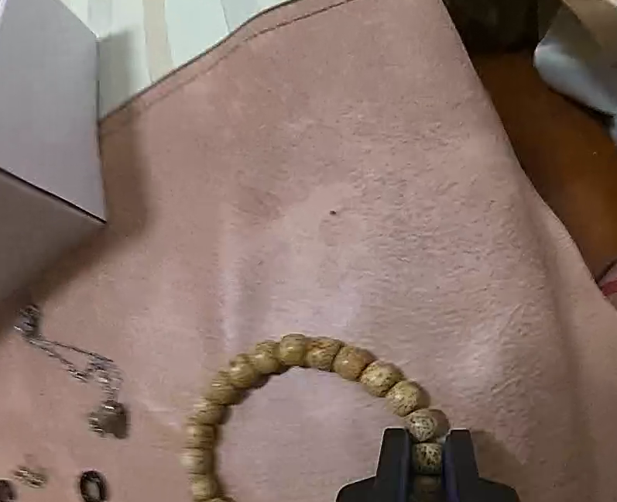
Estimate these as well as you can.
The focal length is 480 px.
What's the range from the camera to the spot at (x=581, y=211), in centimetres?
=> 52.3 centimetres
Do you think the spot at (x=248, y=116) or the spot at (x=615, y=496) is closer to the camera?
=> the spot at (x=615, y=496)
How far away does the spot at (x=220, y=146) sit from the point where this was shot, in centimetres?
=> 16.9 centimetres
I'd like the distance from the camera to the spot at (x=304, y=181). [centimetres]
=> 15.3 centimetres
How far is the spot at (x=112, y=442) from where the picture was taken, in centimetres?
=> 15.3 centimetres
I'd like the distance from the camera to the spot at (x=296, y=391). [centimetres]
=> 13.6 centimetres
